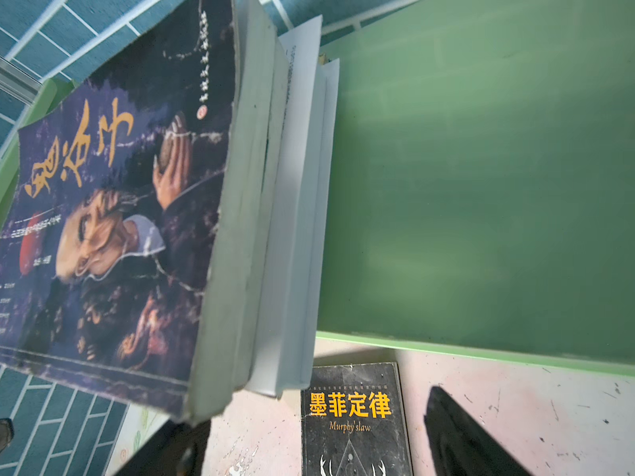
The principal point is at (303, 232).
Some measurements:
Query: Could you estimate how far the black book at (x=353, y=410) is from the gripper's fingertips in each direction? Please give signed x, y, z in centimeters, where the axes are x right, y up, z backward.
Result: (5.4, -15.0, -26.2)
